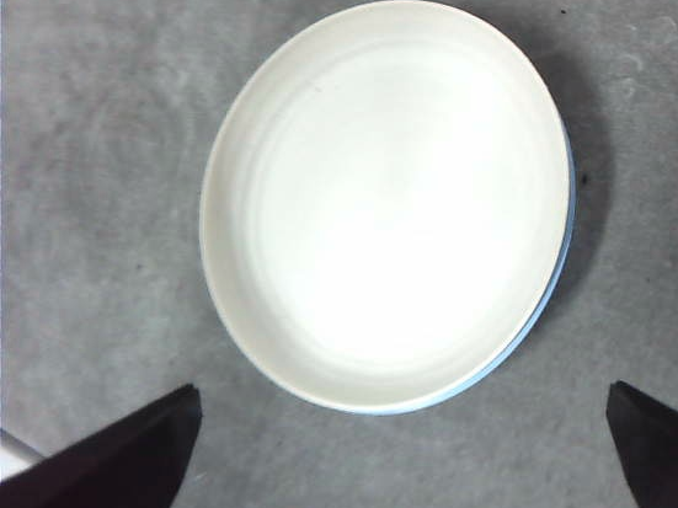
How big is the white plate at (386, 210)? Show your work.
True size ≈ 20.8 cm
Edges: (386, 1), (386, 412)
Size in the image = 412 − 1 = 411 px
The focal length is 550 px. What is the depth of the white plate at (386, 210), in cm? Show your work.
Depth = focal length × true size ÷ size in the image = 550 × 20.8 ÷ 411 = 27.8 cm
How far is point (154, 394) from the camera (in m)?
0.367
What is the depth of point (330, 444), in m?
0.306
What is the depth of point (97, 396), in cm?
39.0
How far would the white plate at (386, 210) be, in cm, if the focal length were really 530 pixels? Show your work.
Depth = focal length × true size ÷ size in the image = 530 × 20.8 ÷ 411 = 26.8 cm
